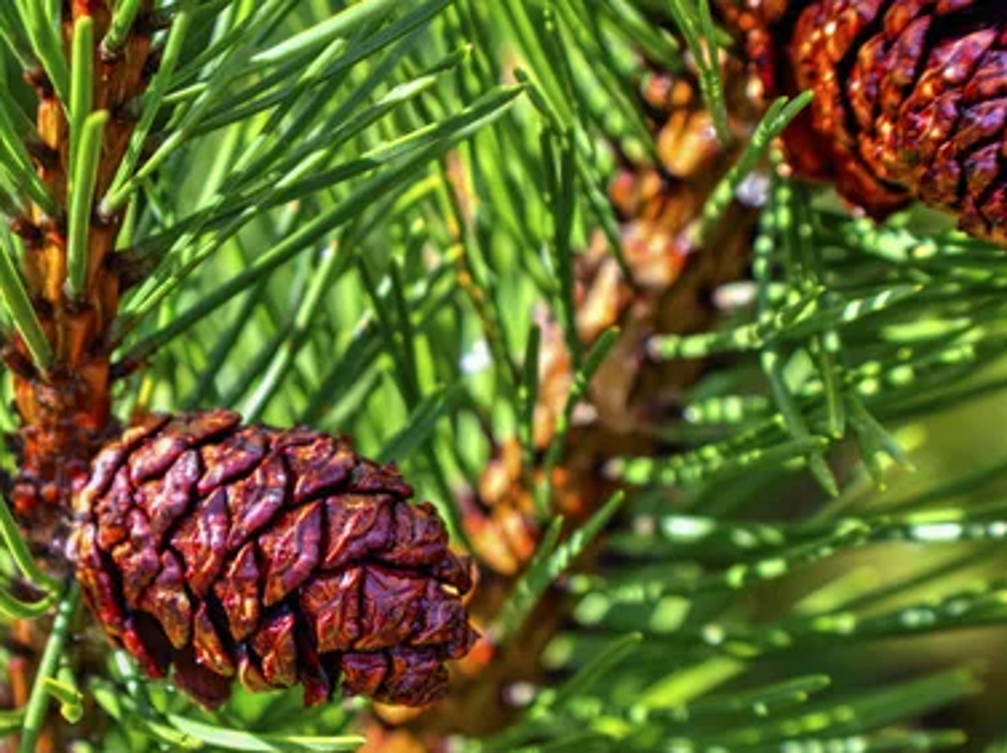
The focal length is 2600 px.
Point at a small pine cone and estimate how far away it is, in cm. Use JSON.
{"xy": [268, 562], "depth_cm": 26.7}
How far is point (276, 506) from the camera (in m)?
0.27
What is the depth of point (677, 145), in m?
0.31
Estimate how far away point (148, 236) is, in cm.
28.6
